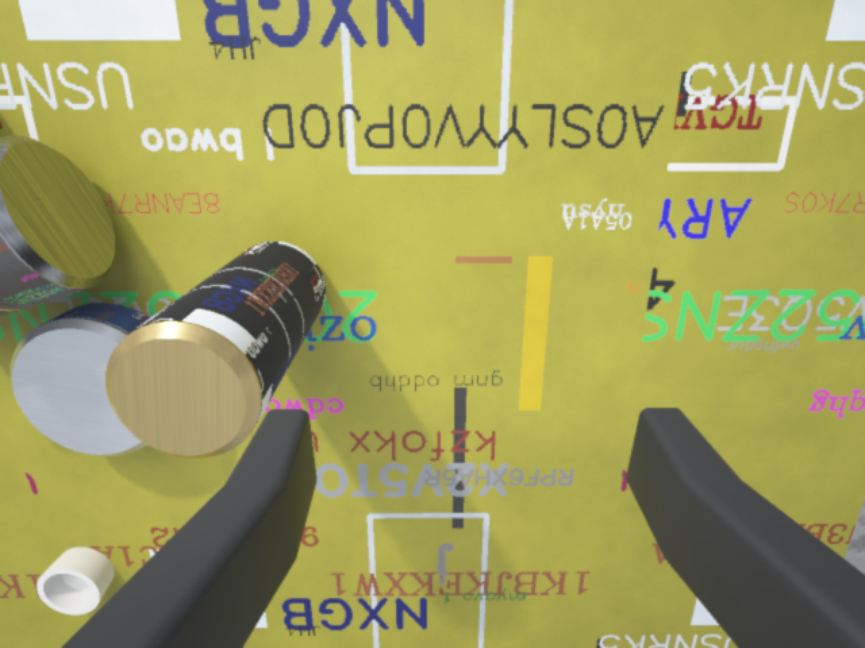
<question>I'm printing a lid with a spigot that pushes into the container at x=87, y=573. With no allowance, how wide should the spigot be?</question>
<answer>About 3 cm.</answer>
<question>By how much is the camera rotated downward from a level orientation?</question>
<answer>About 69°.</answer>
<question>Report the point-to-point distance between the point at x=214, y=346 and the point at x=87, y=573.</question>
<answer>About 29 cm.</answer>
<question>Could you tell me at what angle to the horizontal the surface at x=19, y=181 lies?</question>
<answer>About 90°.</answer>
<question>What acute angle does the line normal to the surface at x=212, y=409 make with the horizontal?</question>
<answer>About 90°.</answer>
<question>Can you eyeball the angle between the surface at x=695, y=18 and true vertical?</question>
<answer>About 90°.</answer>
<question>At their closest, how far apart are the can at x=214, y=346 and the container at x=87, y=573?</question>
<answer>About 21 cm.</answer>
